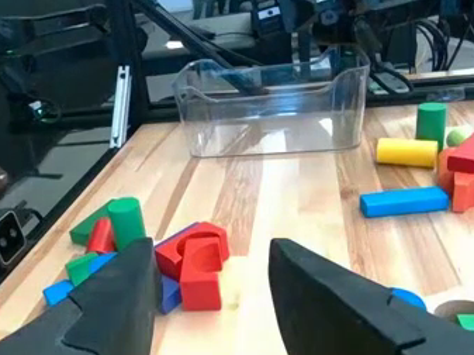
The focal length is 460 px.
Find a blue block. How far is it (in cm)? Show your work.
Position in the image: (410, 200)
Edge pixels: (360, 206), (448, 197)
Size in the image = √((448 - 360)² + (206 - 197)²) = 88 px
Physical size ≈ 8.0 cm
Distance from the camera = focal length × physical size / size in the image = 460 × 8.0 / 88 = 41.8 cm
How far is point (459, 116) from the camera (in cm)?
63.5
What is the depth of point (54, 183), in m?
0.68
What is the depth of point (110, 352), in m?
0.06
